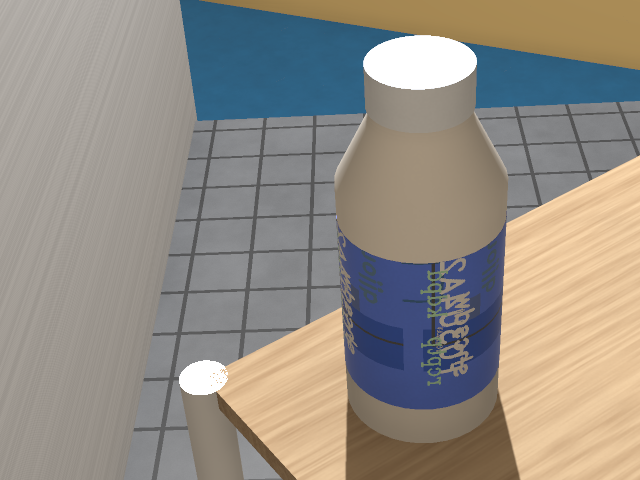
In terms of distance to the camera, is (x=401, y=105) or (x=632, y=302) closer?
(x=401, y=105)

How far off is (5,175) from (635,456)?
0.327m

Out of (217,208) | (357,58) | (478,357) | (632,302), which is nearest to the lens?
(478,357)

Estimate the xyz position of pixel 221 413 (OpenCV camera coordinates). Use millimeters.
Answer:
(-34, 59, 378)

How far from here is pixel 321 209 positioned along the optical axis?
0.984m

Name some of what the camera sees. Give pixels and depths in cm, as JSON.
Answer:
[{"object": "bottle", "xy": [421, 245], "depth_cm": 30.0}]

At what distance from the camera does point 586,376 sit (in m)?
0.366

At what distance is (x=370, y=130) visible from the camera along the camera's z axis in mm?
300

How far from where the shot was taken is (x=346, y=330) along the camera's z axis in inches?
13.45

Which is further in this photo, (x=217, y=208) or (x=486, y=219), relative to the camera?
(x=217, y=208)

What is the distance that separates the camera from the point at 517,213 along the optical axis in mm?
961

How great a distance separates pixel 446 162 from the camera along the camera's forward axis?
0.294 metres

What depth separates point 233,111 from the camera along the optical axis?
260.9cm

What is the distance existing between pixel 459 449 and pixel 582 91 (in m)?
2.349

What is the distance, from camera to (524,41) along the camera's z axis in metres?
2.741

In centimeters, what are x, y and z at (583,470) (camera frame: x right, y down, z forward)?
(7.9, 6.9, 33.4)

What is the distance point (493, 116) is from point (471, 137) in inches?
31.89
